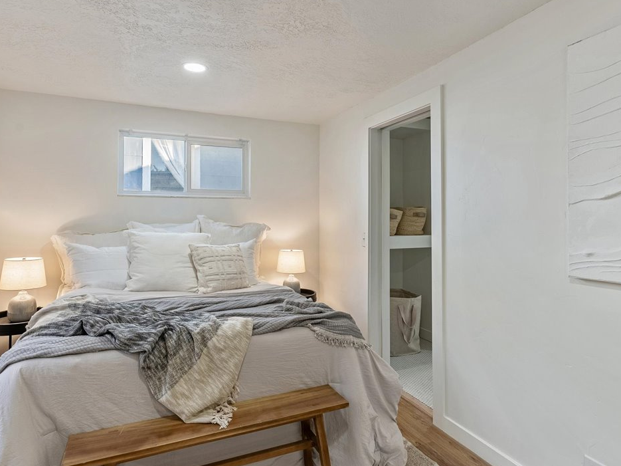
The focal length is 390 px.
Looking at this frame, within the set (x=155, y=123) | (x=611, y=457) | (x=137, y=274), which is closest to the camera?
(x=611, y=457)

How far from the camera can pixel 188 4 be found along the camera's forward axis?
1835 millimetres

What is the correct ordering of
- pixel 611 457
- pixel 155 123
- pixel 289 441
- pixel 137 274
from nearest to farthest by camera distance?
pixel 611 457, pixel 289 441, pixel 137 274, pixel 155 123

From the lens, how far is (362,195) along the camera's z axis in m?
3.33

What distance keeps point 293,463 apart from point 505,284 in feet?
4.79

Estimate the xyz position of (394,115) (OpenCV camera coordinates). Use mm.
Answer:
(629, -881, 2918)

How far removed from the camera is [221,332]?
1.87 m

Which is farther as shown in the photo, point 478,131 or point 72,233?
point 72,233

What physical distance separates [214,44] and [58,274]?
232 centimetres

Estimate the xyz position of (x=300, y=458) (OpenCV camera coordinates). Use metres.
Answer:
(-0.05, 1.19, 2.10)

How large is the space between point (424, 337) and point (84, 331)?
348 centimetres

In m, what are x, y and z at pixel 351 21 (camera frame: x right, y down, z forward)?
(0.21, -1.09, 2.00)

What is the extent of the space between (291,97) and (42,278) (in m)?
2.37

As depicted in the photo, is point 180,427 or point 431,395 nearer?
point 180,427

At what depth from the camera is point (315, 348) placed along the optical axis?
6.72 ft

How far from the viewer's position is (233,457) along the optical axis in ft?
6.23

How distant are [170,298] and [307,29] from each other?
1.83 meters

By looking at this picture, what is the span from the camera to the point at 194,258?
3.01m

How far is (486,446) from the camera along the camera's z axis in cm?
219

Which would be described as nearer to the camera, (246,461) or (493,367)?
(246,461)

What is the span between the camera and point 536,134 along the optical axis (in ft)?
6.25

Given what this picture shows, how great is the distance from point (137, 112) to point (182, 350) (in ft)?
8.37

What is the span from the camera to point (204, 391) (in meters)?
1.75
